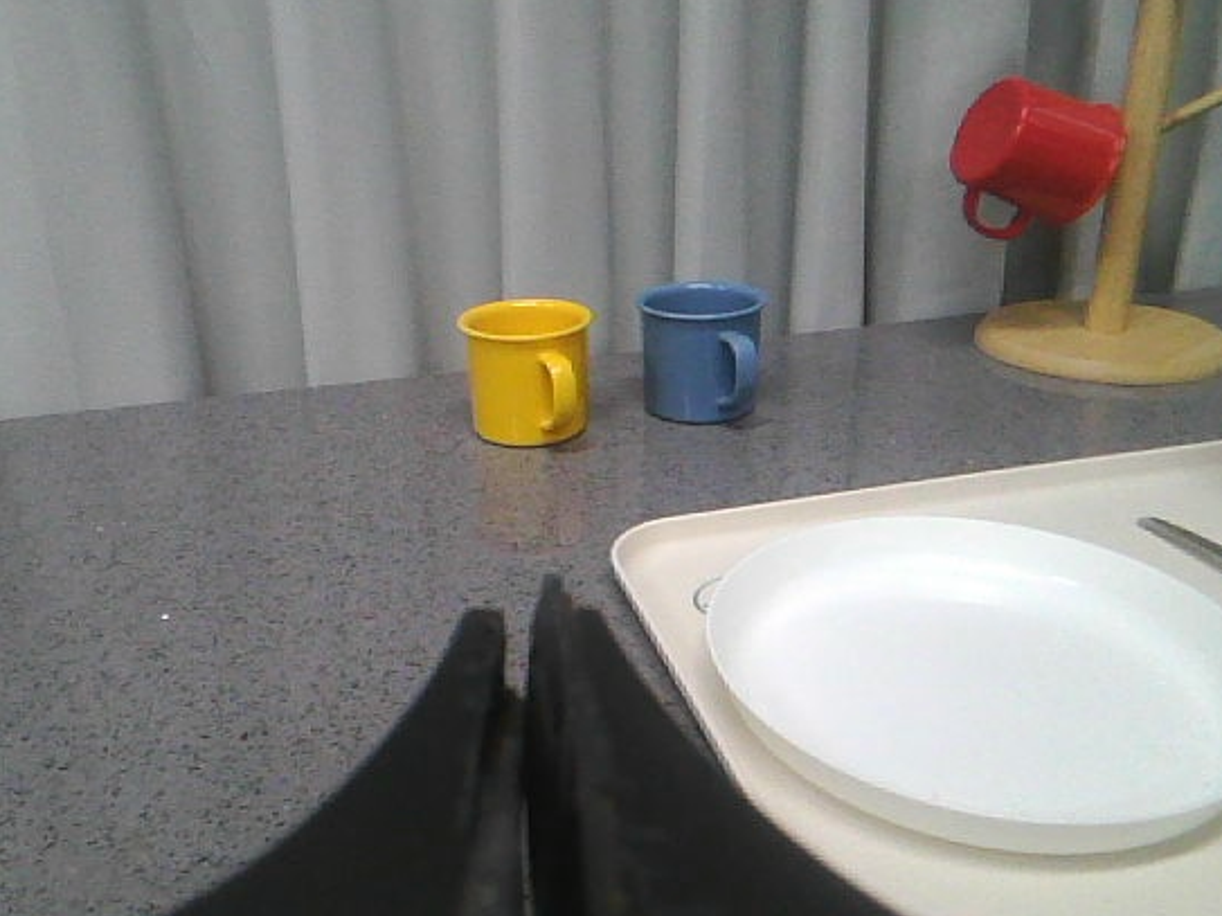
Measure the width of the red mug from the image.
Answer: About 10.1 centimetres
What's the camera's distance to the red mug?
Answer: About 65.9 centimetres
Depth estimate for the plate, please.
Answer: About 39.6 centimetres
